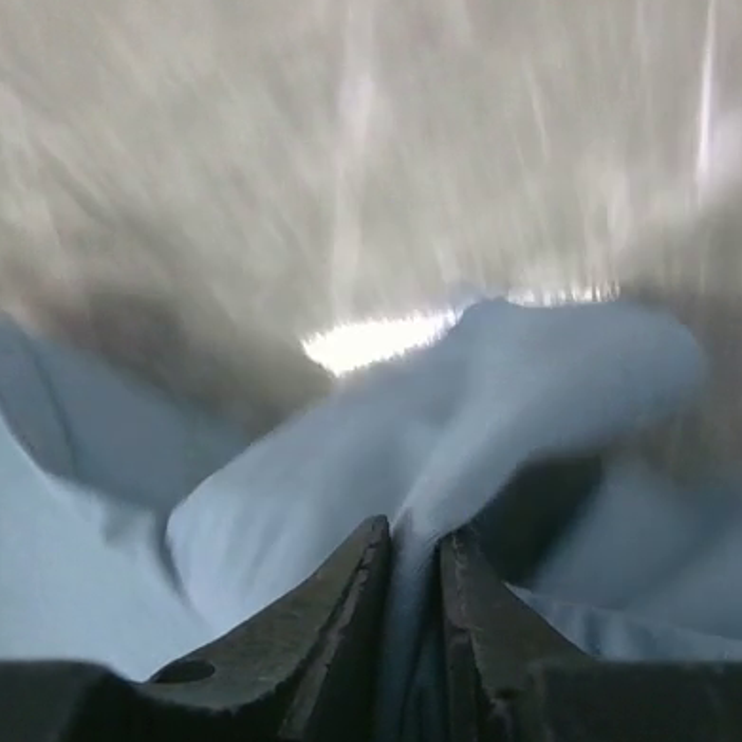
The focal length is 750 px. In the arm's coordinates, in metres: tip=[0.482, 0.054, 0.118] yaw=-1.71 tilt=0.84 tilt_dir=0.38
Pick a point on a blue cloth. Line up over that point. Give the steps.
Blue cloth: at (4, 479)
Spot straight below the gripper: (556, 464)
Offset right in the picture ≈ -0.285 m
Offset up in the picture ≈ -0.037 m
Picture right, in the arm's axes = (cos(yaw), sin(yaw)) = (cos(-1.71), sin(-1.71)) = (-0.139, -0.990)
Picture up, in the arm's axes = (-sin(yaw), cos(yaw)) = (0.990, -0.139)
Move = offset right × picture right + offset up × picture up = -0.285 × (-0.139, -0.990) + (-0.037) × (0.990, -0.139) = (0.003, 0.287) m
New position = tip + move = (0.482, 0.054) + (0.003, 0.287) = (0.485, 0.341) m
Distance to move = √(0.003² + 0.287²) = 0.287 m
Already lined up (within 0.02 m)? 0.287 ≥ 0.02, so no
